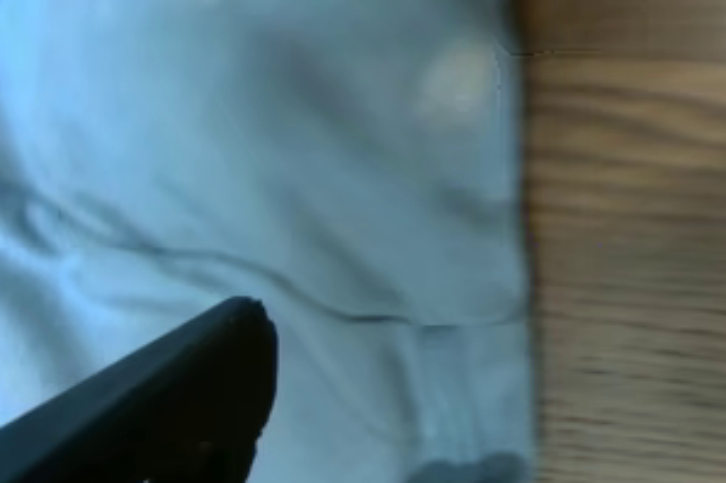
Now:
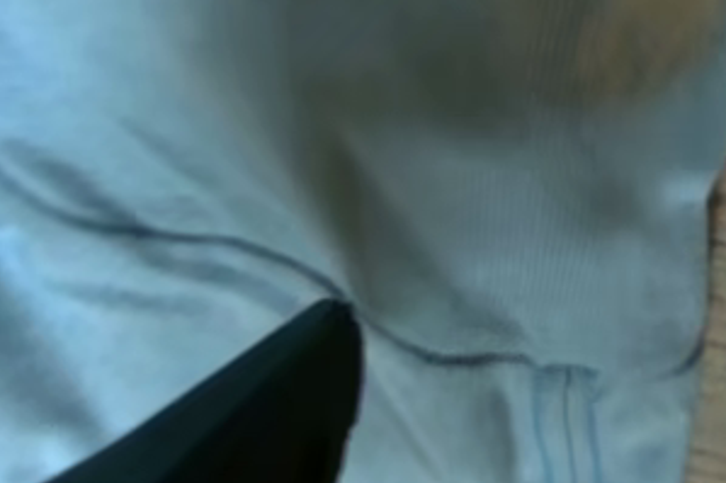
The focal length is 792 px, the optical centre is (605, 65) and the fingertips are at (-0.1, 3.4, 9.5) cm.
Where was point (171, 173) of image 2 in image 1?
[180, 210]
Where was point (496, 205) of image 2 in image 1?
[381, 221]
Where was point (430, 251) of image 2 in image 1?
[345, 249]
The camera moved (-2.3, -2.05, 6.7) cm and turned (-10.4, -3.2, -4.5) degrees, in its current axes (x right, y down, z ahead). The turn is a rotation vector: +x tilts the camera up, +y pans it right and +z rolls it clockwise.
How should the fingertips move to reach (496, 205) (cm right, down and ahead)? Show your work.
Same point in image 1: (381, 221)
Lens distortion: small
Without the rotation = (381, 221) rotated by (10.4, 3.2, 4.5) degrees = (426, 59)
Parallax in y = 59 − 205 = -146 px
Pixels from centre = 59 − 65 = -6 px
Depth = (focal length × move down − pixels from centre × move ahead) / parallax = (792 × (-2.05) − (-6) × 6.7) / (-146) = (-1623.6 − (-40.2)) / (-146) = -1583.4 / (-146) = 10.8 cm
Right of the camera = (x − centre x) × depth / focal length = (496 − 605) × 10.8 / 792 = -1.5 cm
Down from the camera = (y − centre y) × depth / focal length = (205 − 65) × 10.8 / 792 = 1.9 cm
From the fingertips = (right, down, depth) − fingertips = (-1.5, 1.9, 10.8) − (-0.1, 3.4, 9.5) = (-1.4, -1.5, 1.3) cm
Between the fingers? no
